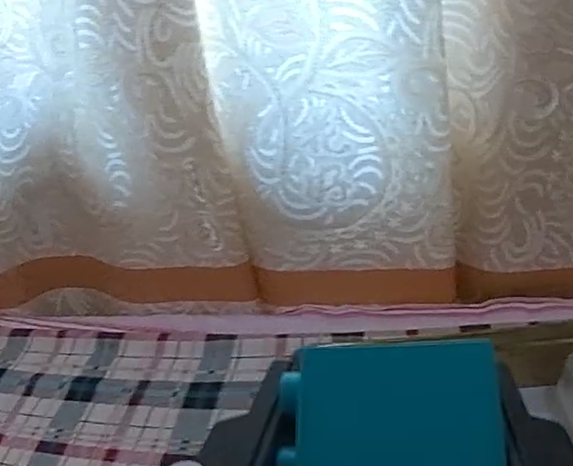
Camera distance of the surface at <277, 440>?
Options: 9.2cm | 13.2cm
9.2cm
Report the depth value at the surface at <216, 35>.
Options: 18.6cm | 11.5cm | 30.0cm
30.0cm
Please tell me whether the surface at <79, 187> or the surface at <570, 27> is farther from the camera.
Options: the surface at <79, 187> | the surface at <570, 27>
the surface at <79, 187>
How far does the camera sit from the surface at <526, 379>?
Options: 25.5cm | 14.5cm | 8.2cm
25.5cm
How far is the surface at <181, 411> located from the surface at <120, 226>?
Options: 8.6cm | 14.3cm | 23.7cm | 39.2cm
14.3cm
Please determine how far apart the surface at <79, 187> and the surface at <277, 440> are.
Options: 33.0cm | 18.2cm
33.0cm
